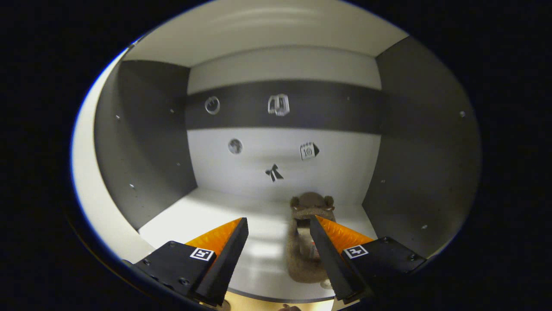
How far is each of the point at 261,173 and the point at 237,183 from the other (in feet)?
0.27

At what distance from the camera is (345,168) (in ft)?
0.94

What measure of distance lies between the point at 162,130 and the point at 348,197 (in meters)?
0.51

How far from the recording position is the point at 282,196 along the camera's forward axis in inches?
13.55

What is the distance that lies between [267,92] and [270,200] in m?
0.30

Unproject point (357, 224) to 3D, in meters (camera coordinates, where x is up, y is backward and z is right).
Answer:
(-0.170, -0.242, 0.184)

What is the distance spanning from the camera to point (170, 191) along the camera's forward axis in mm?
276

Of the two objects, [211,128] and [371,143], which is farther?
[211,128]

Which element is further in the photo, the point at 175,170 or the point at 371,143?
the point at 175,170

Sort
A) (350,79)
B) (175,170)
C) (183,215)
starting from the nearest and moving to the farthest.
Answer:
(350,79), (183,215), (175,170)

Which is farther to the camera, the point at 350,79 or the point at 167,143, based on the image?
the point at 167,143

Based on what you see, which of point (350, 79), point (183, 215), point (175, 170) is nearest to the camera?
point (350, 79)

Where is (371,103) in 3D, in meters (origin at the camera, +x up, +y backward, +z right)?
(0.138, -0.226, 0.208)

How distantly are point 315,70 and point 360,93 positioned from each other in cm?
11.1

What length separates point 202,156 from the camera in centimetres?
34.7

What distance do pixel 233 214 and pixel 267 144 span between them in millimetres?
204

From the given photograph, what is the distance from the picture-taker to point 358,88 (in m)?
0.22

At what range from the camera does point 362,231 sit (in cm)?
21.6

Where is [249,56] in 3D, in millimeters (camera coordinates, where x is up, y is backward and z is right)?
(276, -236, -64)

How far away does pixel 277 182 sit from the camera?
0.33m

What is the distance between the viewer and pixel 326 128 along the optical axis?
0.27 metres

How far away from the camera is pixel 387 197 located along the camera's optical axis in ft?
0.64

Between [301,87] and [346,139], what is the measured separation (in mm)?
158
